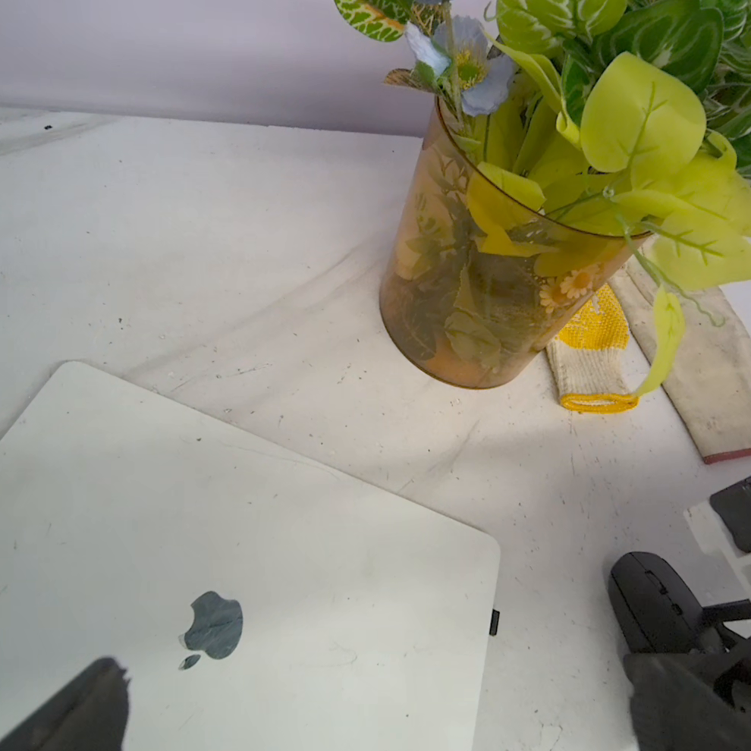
Prompt: How far does the hand need to go straight ahead to be even with the black mouse at (646, 601)?
Response: 184 mm more.

Prompt: I want to know how far the wireless mouse receiver at (494, 621) is from the camera.
Response: I'd say 321 mm.

Prompt: does the gripper need to shift right to line up with the black mouse at (646, 601)
(Y/N)
Response: Y

Prompt: Give me the fingertip distance to the white laptop at (146, 549).
Response: My estimate: 235 mm.

Prompt: The wireless mouse receiver at (494, 621), relative to the gripper: left side or right side?
Response: Right.

